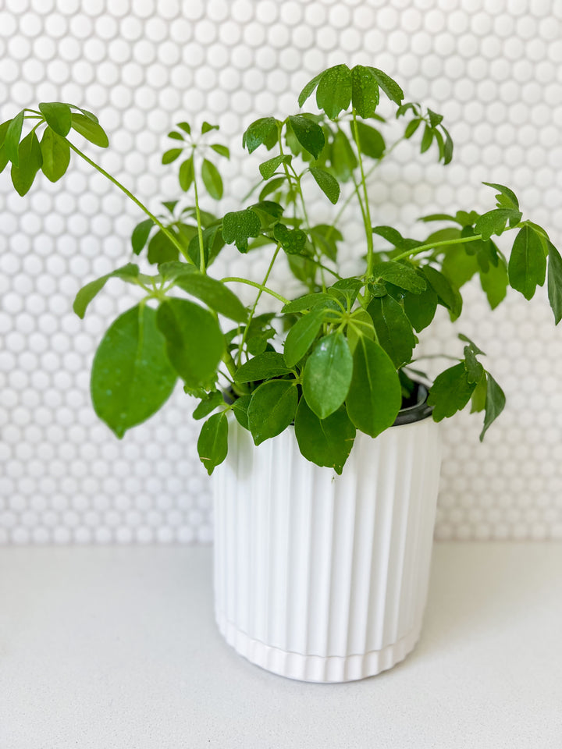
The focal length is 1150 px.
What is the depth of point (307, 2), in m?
0.946
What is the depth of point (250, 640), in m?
0.858
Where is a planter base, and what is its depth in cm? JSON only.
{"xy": [317, 662], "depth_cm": 83.9}
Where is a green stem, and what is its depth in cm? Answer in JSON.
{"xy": [198, 221], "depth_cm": 77.8}
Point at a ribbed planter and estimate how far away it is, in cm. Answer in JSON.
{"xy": [325, 552], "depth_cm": 80.8}
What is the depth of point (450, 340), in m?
1.019
